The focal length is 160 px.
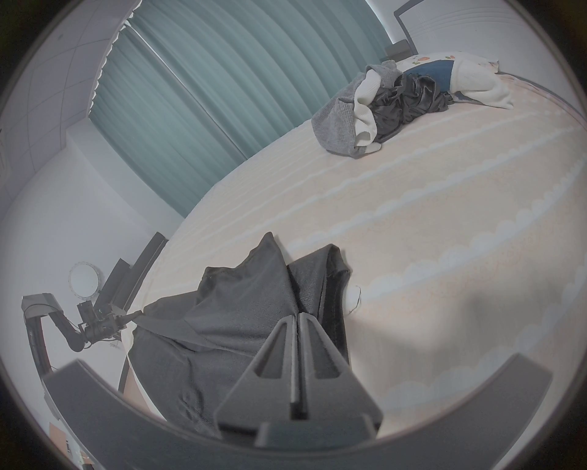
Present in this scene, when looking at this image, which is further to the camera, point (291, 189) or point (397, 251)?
point (291, 189)

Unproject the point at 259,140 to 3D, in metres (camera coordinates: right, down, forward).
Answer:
(-0.338, -0.926, 1.411)

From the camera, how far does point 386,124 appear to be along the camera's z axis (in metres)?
0.22

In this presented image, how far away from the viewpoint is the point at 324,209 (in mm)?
207

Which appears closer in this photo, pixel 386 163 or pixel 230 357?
pixel 230 357

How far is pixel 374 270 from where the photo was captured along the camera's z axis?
0.12 metres

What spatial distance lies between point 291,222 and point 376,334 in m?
0.18

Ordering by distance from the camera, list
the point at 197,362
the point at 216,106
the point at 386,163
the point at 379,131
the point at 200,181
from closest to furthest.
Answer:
1. the point at 197,362
2. the point at 386,163
3. the point at 379,131
4. the point at 216,106
5. the point at 200,181

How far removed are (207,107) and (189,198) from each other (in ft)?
4.35

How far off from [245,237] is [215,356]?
7.78 inches

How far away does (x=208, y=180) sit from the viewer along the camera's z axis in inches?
70.62

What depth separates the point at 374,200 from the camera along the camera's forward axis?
16.6 centimetres

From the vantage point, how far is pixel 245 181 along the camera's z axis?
0.62 metres

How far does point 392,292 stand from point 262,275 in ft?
0.42

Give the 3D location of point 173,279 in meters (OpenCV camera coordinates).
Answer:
(-0.370, 0.137, 0.407)

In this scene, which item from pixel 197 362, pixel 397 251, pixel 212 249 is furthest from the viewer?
pixel 212 249

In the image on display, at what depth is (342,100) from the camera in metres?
0.21

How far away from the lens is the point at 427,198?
0.412 ft

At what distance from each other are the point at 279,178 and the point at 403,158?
0.29 m

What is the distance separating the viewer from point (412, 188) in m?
0.14

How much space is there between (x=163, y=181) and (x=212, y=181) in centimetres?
84.2

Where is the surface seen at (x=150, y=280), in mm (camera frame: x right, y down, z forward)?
(-751, 240, 641)

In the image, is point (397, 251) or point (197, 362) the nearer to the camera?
point (397, 251)
